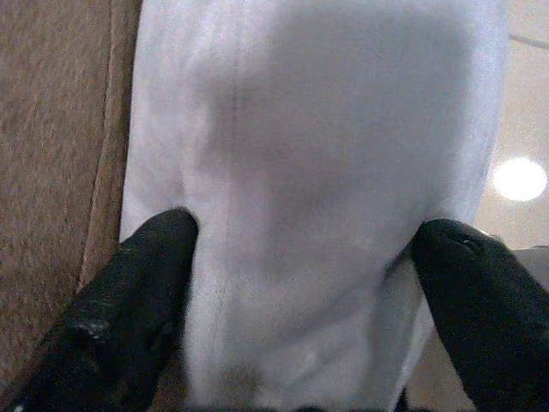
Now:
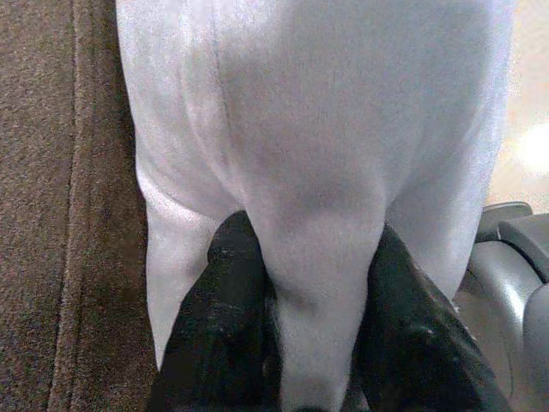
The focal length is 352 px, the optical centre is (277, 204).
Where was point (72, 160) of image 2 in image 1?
[98, 158]
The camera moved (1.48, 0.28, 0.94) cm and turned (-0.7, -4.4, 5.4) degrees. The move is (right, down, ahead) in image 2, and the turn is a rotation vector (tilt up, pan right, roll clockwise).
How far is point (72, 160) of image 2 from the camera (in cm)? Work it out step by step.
In image 1: (98, 158)
Lens distortion: small
Without the rotation = (98, 158) rotated by (0.7, 4.4, -5.4) degrees = (127, 171)
Shift in x = 127 − 72 = 55 px
Pixels from centre = 127 − 277 = -150 px
Depth = (focal length × move right − pixels from centre × move ahead) ÷ shift = (352 × 1.48 − (-150) × 0.94) ÷ 55 = (520.96 − (-141)) ÷ 55 = 661.96 ÷ 55 = 12.0 cm
